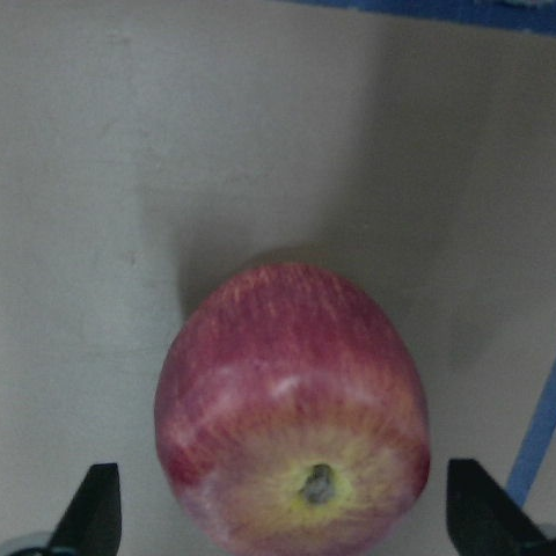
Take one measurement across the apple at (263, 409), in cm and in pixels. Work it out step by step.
Actual span ~ 6.9 cm
Endpoints: (154, 409), (426, 409)
Span in the image = 426 - 154 = 272 px
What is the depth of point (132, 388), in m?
0.20
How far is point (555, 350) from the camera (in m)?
0.18
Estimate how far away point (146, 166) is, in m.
0.16
